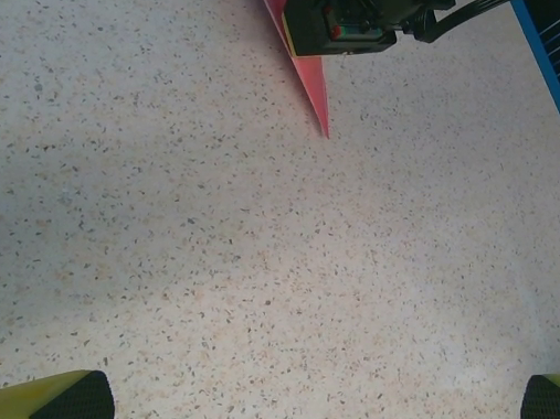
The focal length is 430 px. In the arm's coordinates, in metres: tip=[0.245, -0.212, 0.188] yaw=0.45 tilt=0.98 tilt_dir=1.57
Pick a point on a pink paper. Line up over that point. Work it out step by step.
Pink paper: at (314, 79)
Where the gripper would land: (141, 398)
Error right in the picture ~ 0.095 m
Error up in the picture ~ 0.248 m
Picture right, in the arm's axes = (cos(yaw), sin(yaw)) = (cos(0.45), sin(0.45)) = (0.900, 0.435)
Picture up, in the arm's axes = (-sin(yaw), cos(yaw)) = (-0.435, 0.900)
Move = error right * picture right + error up * picture up = 0.095 * (0.900, 0.435) + 0.248 * (-0.435, 0.900) = (-0.022, 0.265) m
Target = tip + move = (0.245, -0.212) + (-0.022, 0.265) = (0.223, 0.053) m
Distance to move = sqrt((-0.022)**2 + 0.265**2) = 0.266 m
Lined up before moving (within 0.02 m)? 0.266 >= 0.02, so no
